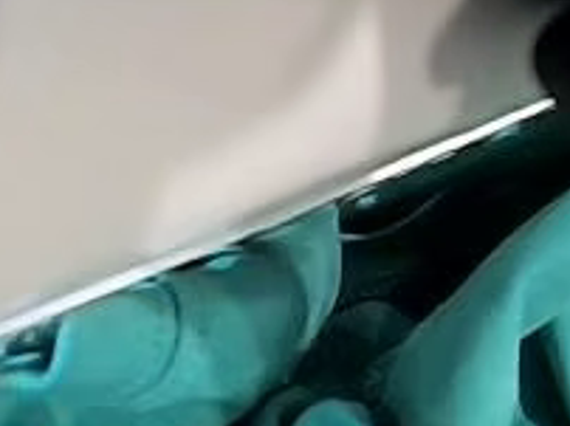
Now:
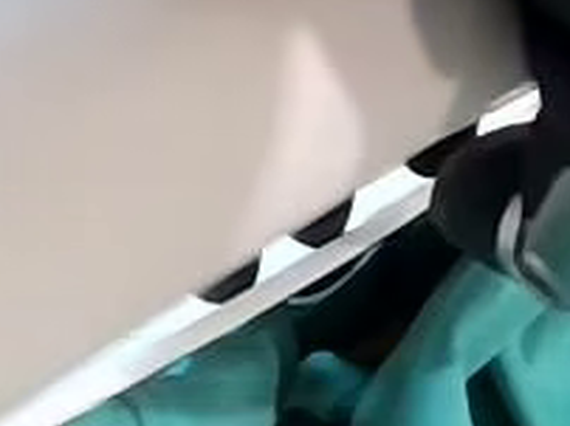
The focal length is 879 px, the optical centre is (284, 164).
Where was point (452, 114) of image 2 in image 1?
moved
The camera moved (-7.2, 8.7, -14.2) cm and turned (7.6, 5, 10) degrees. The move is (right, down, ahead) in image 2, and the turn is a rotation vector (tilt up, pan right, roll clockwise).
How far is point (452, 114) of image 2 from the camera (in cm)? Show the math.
Same point in image 1: it moved, so can't triangulate
Depth by eye: about 8.5 cm
